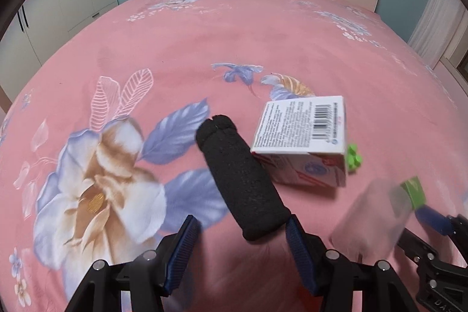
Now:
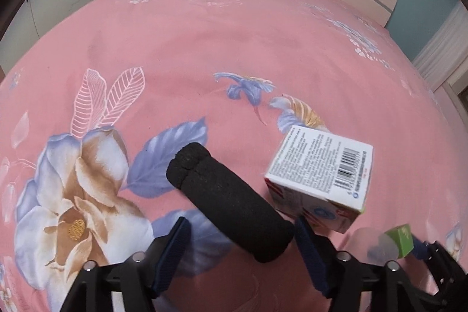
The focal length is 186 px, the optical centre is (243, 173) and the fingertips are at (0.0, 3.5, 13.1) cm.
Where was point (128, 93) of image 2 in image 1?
[139, 89]
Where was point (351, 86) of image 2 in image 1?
[339, 64]
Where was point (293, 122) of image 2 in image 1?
[283, 94]
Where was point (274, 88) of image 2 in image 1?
[264, 69]
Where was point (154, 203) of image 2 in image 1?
[166, 168]
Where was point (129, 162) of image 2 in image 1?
[144, 138]
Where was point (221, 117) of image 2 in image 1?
[220, 97]
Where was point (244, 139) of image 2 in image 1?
[241, 110]
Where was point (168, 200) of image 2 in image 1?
[178, 165]
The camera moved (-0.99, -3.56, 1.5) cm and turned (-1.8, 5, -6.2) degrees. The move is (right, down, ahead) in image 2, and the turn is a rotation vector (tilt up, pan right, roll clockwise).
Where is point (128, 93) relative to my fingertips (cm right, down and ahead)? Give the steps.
In image 1: (139, 89)
Lens distortion: too large to triangulate
Depth ≈ 14.0 cm
Right of the camera ≈ -10.9 cm
Down from the camera ≈ -7.6 cm
Offset = (right, down, depth) - fingertips = (-10.9, -7.6, 14.0) - (0.0, 3.5, 13.1) = (-10.9, -11.1, 0.9) cm
Would the fingertips close on that exact spot? no
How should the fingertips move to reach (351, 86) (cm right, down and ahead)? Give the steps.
In image 1: (339, 64)
Lens distortion: too large to triangulate
Depth ≈ 22.7 cm
Right of the camera ≈ 16.6 cm
Down from the camera ≈ -13.3 cm
Offset = (right, down, depth) - fingertips = (16.6, -13.3, 22.7) - (0.0, 3.5, 13.1) = (16.6, -16.8, 9.6) cm
Would the fingertips close on that exact spot? no
